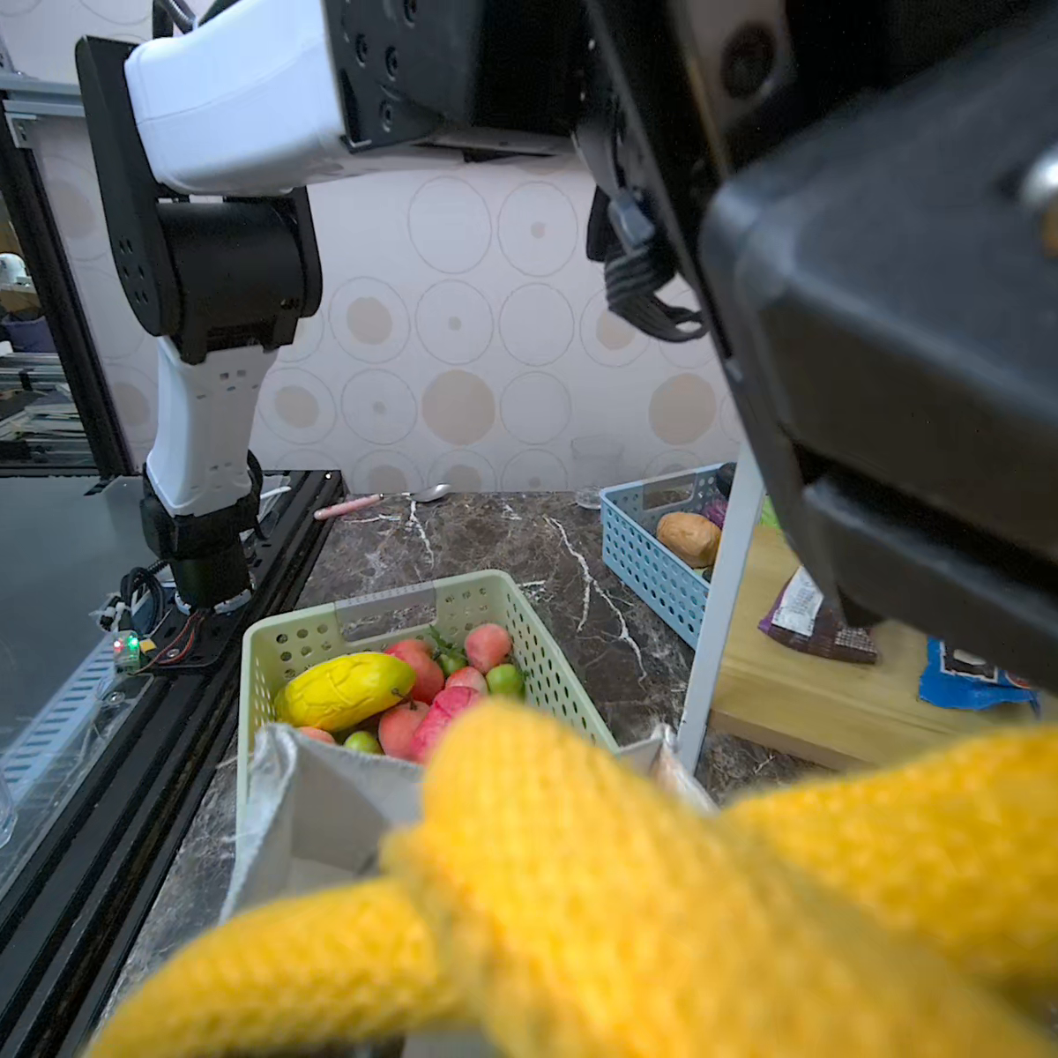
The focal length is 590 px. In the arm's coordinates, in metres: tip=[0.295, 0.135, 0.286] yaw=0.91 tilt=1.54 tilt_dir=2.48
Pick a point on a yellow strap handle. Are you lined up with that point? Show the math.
Yellow strap handle: at (816, 938)
Spot straight below the gripper: below the image
Error right in the image ≈ 0.014 m
Error up in the image ≈ -0.036 m, after correcting for the viewing angle (in raw pixels, the point is above the landing spot)
Image right, in the arm's axes = (cos(yaw), sin(yaw)) = (cos(0.91), sin(0.91)) = (0.614, 0.790)
Image up, in the arm's axes = (-sin(yaw), cos(yaw)) = (-0.790, 0.614)
Move = error right · image right + error up · image up = 0.014 · (0.614, 0.790) + (-0.036) · (-0.790, 0.614) = (0.037, -0.011) m
New position = tip + move = (0.295, 0.135) + (0.037, -0.011) = (0.332, 0.124) m
Distance to move = √(0.037² + (-0.011)²) = 0.039 m
Lined up (within 0.02 m)? 0.039 ≥ 0.02, so no
